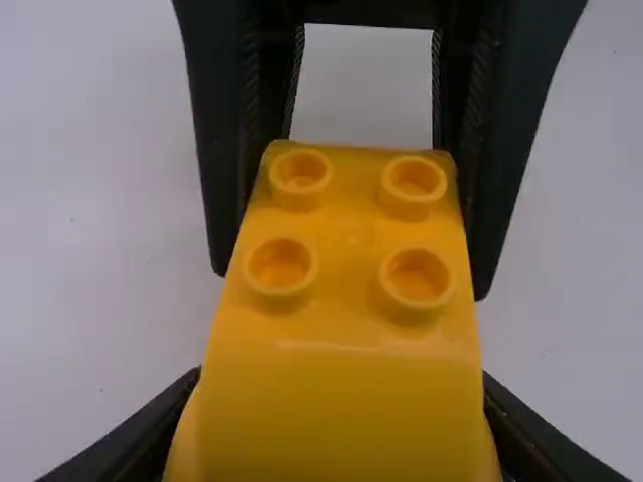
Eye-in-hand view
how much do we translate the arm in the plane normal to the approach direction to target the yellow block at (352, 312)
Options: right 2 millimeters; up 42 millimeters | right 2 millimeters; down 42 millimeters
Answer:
right 2 millimeters; up 42 millimeters
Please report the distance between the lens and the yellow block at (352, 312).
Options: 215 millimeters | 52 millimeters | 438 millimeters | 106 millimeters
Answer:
52 millimeters
